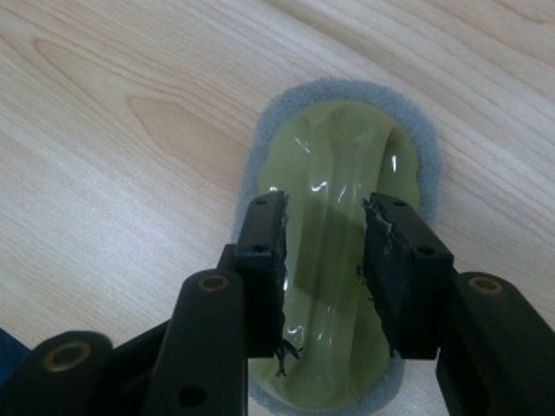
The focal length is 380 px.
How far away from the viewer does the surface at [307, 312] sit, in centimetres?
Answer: Around 11.6cm.
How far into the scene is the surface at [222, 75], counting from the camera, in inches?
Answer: Around 7.1in.
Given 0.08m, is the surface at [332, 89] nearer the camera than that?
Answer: No.
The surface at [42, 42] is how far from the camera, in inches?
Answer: Around 7.5in.
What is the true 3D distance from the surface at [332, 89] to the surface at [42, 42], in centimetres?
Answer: Around 14.7cm.
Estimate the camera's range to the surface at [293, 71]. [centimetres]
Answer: Around 17.8cm.
